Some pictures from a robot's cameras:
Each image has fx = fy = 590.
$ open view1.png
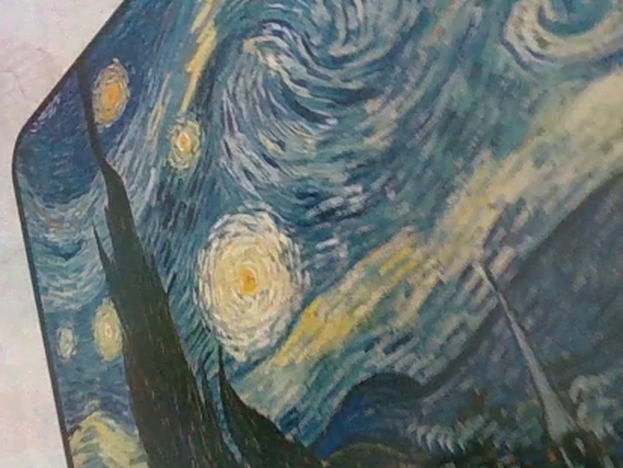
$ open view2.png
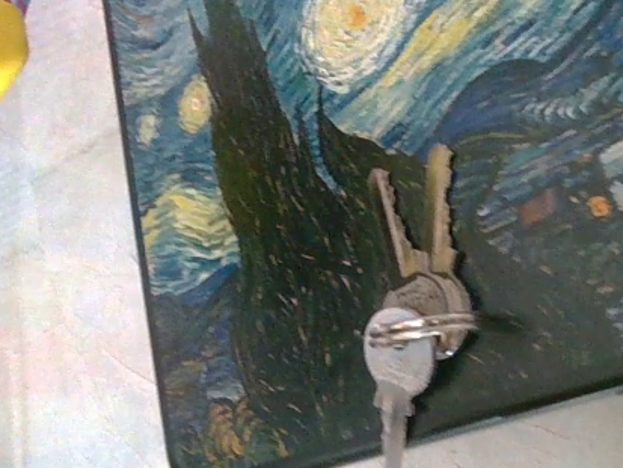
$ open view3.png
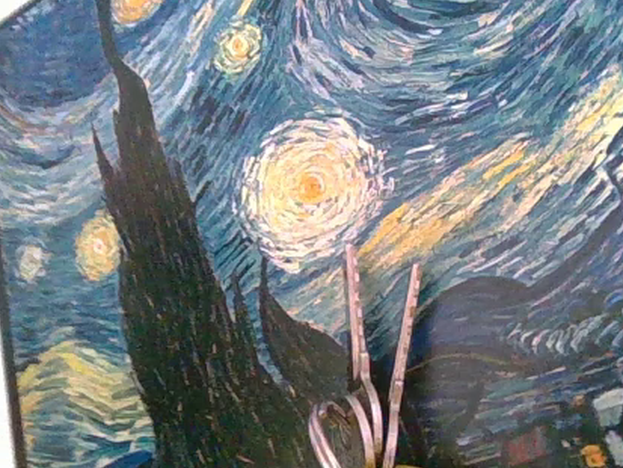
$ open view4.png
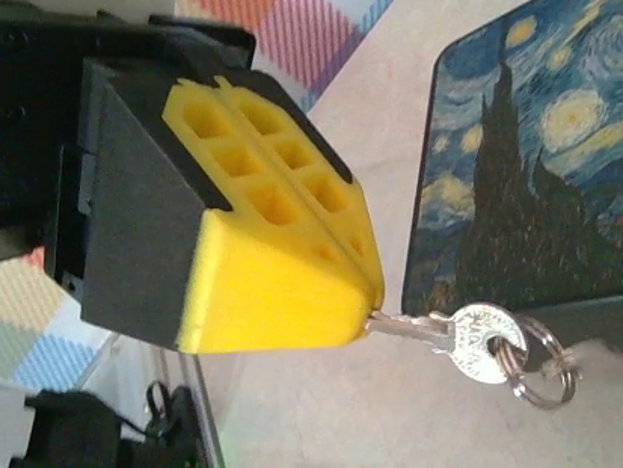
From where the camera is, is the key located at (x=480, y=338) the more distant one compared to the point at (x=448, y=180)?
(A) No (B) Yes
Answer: (A)
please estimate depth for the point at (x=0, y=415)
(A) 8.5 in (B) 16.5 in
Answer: (B)
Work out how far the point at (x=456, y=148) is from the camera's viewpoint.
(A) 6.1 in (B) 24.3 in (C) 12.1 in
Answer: (C)
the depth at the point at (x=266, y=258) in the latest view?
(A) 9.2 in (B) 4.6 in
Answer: (B)
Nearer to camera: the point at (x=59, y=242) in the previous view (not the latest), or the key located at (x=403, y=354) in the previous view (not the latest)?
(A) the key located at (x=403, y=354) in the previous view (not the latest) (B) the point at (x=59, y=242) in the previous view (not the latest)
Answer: (A)
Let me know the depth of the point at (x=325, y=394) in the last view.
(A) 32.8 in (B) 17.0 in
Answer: (B)
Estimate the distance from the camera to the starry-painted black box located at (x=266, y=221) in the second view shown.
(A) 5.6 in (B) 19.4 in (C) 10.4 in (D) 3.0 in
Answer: (A)
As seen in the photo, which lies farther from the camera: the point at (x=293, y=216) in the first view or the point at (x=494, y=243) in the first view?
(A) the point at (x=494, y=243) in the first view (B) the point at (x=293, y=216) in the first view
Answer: (B)
